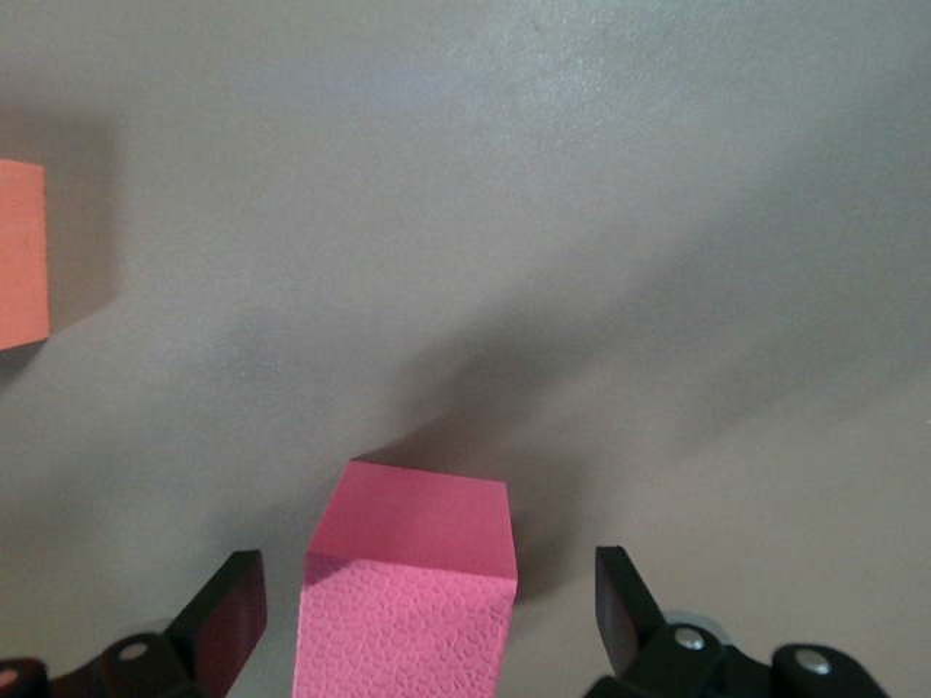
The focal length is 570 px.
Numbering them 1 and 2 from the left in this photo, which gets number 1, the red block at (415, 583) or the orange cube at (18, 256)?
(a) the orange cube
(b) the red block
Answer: a
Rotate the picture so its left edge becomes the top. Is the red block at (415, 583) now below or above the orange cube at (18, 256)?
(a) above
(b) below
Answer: b
